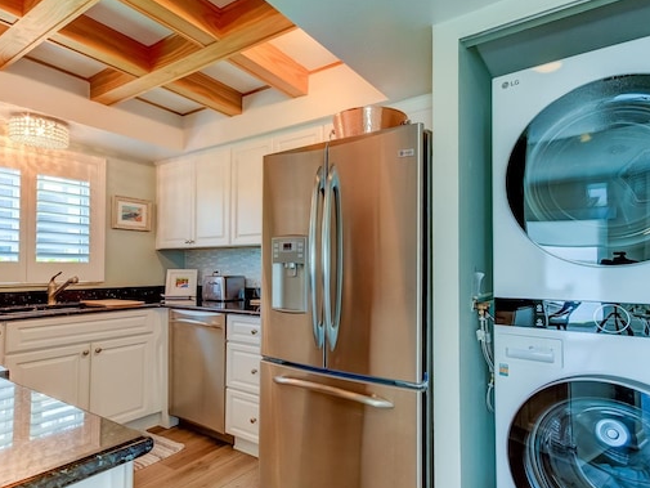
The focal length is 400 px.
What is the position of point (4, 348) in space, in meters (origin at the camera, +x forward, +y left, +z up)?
(2.27, 1.78, -0.58)

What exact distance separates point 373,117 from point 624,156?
1.01m

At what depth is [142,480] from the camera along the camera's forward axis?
2247mm

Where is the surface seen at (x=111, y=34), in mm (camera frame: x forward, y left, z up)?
(2266, 1190, 1171)

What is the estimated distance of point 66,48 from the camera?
2.38m

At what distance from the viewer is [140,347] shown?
9.52 ft

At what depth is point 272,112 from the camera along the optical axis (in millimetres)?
2897

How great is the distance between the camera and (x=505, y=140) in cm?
142

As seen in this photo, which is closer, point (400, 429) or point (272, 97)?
point (400, 429)

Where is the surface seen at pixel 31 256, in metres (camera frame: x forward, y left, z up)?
(2.91, 2.09, -0.09)

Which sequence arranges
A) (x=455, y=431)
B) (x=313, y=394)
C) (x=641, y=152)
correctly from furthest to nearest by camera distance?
(x=313, y=394) > (x=455, y=431) > (x=641, y=152)

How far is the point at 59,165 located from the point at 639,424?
3.67 meters

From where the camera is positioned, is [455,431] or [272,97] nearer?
[455,431]

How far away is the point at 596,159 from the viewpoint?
1.24 metres

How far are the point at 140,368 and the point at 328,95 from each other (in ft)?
7.55

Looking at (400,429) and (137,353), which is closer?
(400,429)

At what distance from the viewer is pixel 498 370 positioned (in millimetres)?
1382

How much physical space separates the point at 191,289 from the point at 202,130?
4.34 feet

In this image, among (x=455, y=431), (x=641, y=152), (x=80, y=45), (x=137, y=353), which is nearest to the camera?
(x=641, y=152)

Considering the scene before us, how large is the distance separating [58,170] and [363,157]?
2595 millimetres

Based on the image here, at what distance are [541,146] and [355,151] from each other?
695 millimetres

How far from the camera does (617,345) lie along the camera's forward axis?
1180 mm

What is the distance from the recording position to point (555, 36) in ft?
5.63
